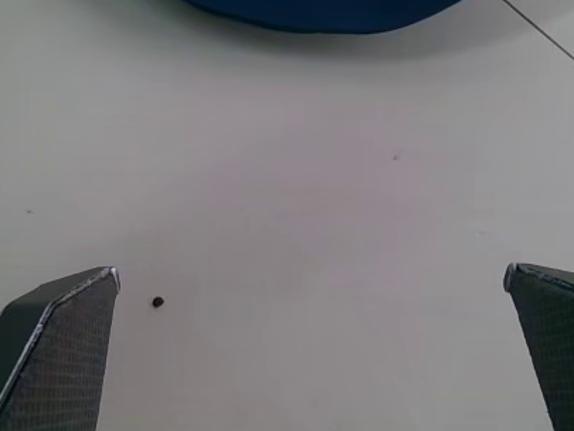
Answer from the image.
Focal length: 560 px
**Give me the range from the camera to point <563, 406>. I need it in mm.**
88

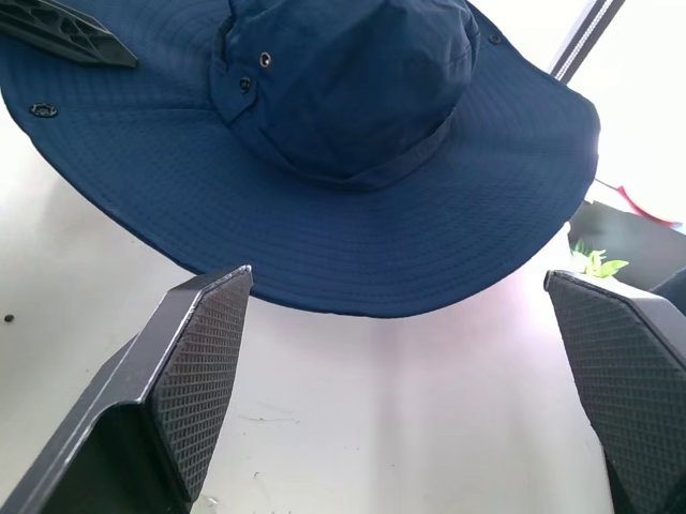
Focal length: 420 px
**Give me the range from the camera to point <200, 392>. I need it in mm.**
72

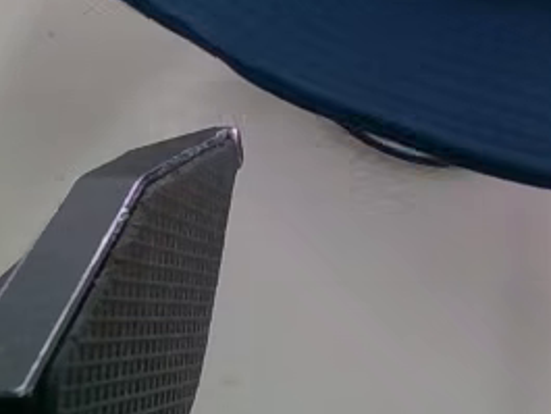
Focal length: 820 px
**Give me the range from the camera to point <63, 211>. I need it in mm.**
79

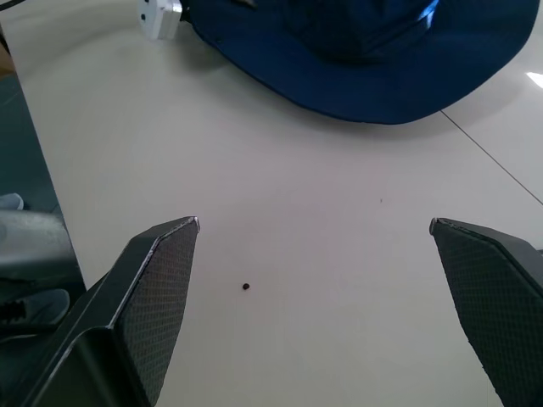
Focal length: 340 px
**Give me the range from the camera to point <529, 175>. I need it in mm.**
327

